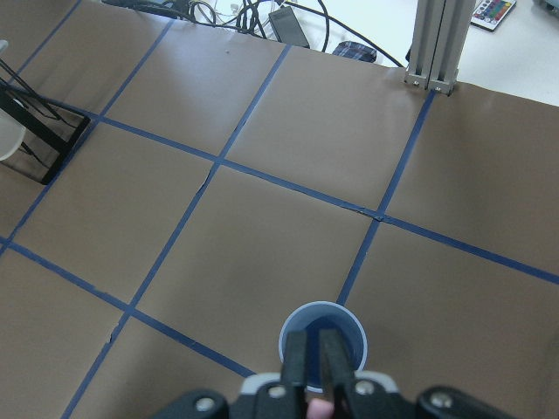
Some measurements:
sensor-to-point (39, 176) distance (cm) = 64.1
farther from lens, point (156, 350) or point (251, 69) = point (251, 69)
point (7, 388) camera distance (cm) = 51.0
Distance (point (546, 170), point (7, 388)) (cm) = 73.1
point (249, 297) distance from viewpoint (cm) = 50.4
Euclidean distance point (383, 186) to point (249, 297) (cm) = 22.5
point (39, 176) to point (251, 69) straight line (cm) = 37.8
